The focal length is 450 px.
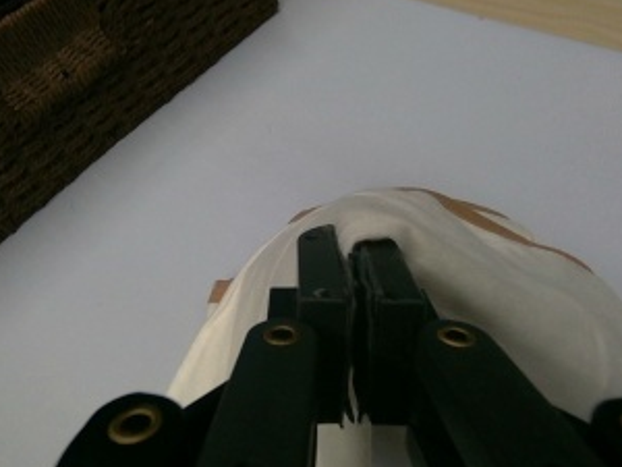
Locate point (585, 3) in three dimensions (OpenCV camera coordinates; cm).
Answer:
(21.5, -18.0, 35.5)

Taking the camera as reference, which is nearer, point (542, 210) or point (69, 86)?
point (542, 210)

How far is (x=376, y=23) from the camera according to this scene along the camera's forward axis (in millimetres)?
359

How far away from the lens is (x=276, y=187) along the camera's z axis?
0.290m

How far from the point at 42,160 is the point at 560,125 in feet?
1.118

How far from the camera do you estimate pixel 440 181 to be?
0.267 meters

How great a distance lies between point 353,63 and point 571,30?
6.57 inches

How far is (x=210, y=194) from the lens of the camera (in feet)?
0.981

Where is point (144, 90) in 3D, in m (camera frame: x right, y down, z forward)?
(-0.128, -0.110, 0.339)

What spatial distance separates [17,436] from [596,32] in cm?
46.2

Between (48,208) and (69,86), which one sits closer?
(69,86)

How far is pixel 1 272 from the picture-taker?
30.0 centimetres

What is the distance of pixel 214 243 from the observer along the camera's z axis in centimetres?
27.7

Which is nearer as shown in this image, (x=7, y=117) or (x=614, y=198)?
(x=614, y=198)

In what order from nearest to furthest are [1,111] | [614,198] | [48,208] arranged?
1. [614,198]
2. [1,111]
3. [48,208]

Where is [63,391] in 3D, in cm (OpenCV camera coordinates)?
(-13.8, 8.8, 24.5)

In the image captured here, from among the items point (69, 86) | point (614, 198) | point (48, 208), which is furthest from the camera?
point (48, 208)

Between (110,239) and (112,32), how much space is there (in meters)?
0.141

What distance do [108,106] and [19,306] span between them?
153mm

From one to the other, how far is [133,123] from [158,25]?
7.5 cm

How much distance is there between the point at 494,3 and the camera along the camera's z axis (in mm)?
379

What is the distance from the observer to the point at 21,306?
11.09 inches

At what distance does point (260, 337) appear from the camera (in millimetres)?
72
